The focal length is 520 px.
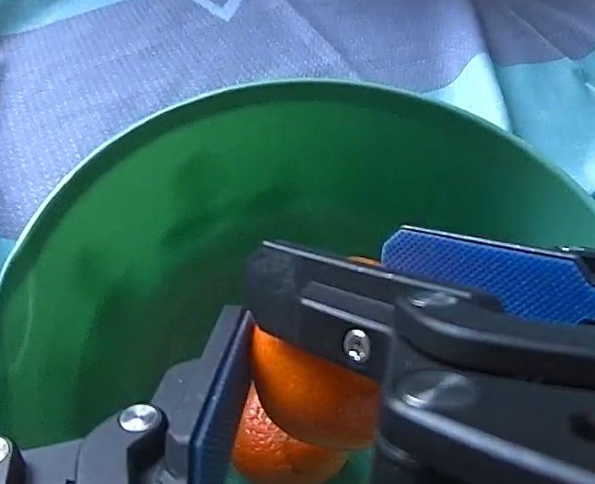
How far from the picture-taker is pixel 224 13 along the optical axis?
0.326m

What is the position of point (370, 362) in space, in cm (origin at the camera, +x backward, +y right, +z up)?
(-7.3, 1.0, -1.8)

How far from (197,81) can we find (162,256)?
12.8 centimetres

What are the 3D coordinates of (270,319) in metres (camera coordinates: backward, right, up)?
(-0.097, -0.005, -0.015)

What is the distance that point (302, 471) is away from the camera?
0.143 meters

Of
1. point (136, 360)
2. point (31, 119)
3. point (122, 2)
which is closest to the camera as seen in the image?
point (136, 360)

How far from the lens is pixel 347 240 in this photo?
8.97 inches

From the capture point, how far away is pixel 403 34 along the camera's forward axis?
35.2cm

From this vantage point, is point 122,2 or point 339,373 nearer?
point 339,373

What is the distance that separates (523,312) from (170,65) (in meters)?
0.254

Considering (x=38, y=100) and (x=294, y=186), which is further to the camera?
(x=38, y=100)

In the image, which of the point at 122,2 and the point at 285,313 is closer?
the point at 285,313

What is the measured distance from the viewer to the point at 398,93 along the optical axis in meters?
0.184

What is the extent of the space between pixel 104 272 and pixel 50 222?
0.039 m

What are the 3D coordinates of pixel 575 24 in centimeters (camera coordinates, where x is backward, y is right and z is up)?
(-40.8, 26.2, 20.5)

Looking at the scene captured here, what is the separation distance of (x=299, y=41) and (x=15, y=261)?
24.8cm

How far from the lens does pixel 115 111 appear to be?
264mm

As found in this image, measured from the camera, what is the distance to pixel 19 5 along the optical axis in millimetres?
293

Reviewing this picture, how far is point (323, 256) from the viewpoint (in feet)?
0.297

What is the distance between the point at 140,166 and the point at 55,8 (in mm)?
224

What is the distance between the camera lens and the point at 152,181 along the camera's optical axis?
0.178m

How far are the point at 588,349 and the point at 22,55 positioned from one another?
336 millimetres

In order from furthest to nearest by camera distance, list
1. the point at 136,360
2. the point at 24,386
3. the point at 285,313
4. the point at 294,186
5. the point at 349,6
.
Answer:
the point at 349,6 > the point at 294,186 > the point at 136,360 > the point at 24,386 > the point at 285,313
